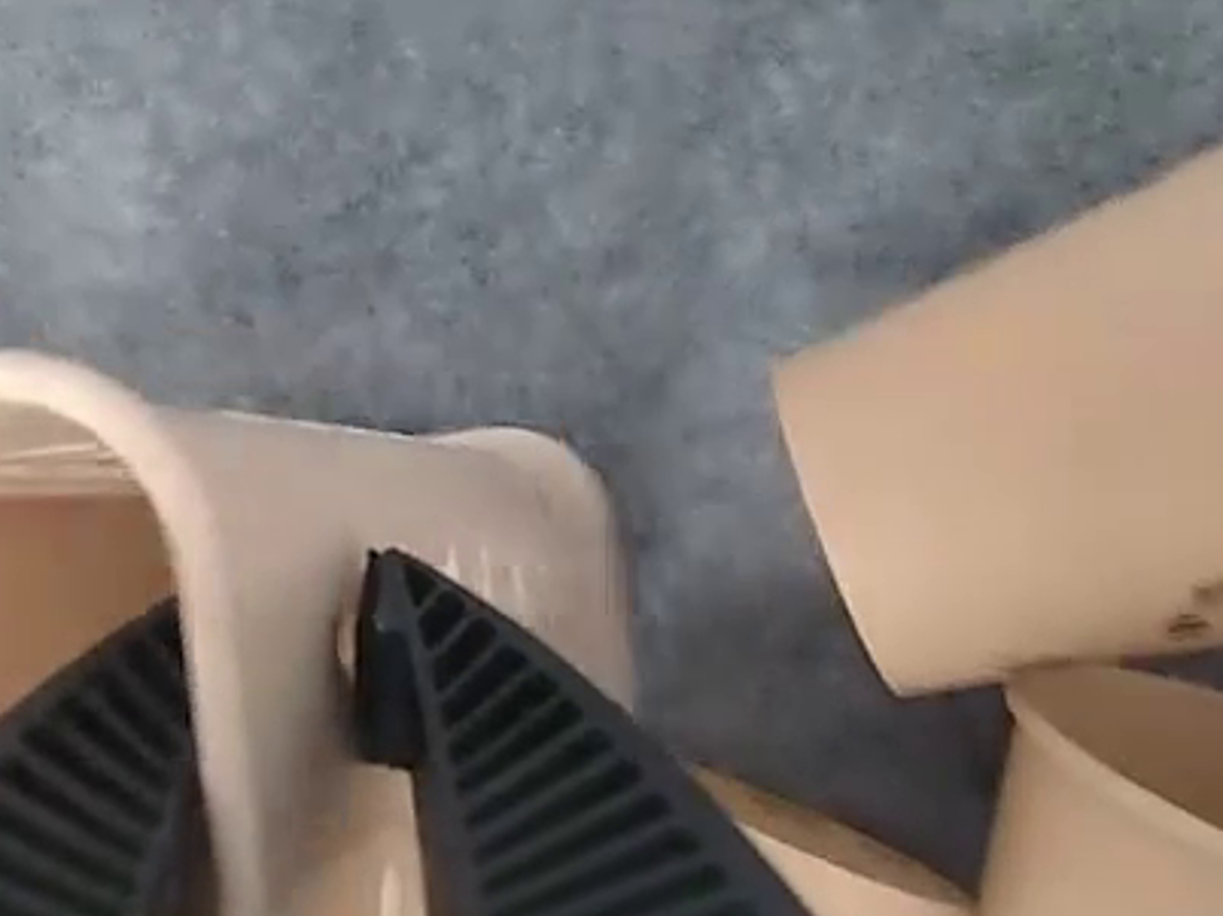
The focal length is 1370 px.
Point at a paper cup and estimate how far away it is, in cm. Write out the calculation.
Position in the image: (1090, 448)
Opposite edges: (1065, 225), (1131, 652)
Span in the image = √((1131 - 1065)² + (652 - 225)²) = 432 px
Physical span ≈ 5.7 cm
Distance = focal length × physical span / span in the image = 1370 × 5.7 / 432 = 18.1 cm
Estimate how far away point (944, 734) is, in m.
0.226
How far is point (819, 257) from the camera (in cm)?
23.8
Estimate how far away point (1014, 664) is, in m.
0.185
